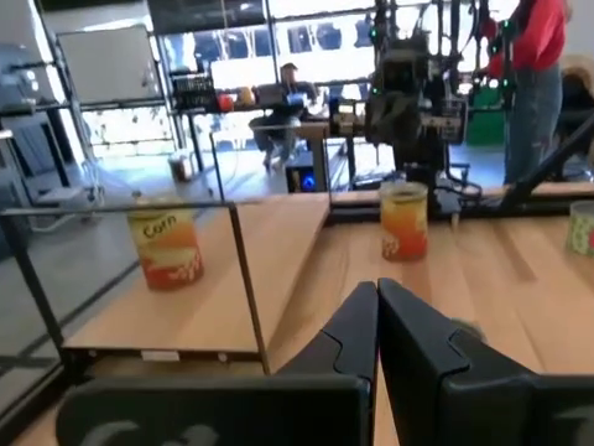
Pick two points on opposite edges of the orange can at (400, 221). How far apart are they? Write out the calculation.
Real size ~ 6.1 cm
Edges: (381, 222), (426, 221)
Size in pixels = sqrt((426 - 381)**2 + (222 - 221)**2) = 45 px
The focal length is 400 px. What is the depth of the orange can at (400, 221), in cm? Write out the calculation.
Depth = focal length * real size / size in pixels = 400 * 6.1 / 45 = 54.2 cm
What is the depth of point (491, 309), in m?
0.449
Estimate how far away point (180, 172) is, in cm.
371.9
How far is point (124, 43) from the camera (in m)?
3.444
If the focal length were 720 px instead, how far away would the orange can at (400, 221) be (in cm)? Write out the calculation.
Depth = focal length * real size / size in pixels = 720 * 6.1 / 45 = 97.6 cm
